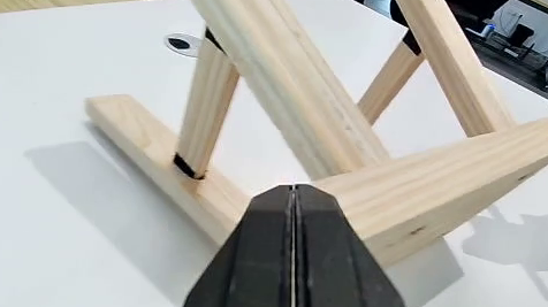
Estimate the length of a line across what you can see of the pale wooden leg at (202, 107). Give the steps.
Real size ≈ 2.5 cm
Edge pixels: (188, 104), (226, 113)
Size in pixels = √((226 - 188)² + (113 - 104)²) = 39 px
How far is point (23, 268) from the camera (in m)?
0.202
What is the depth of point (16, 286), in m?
0.194
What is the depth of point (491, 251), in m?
0.346
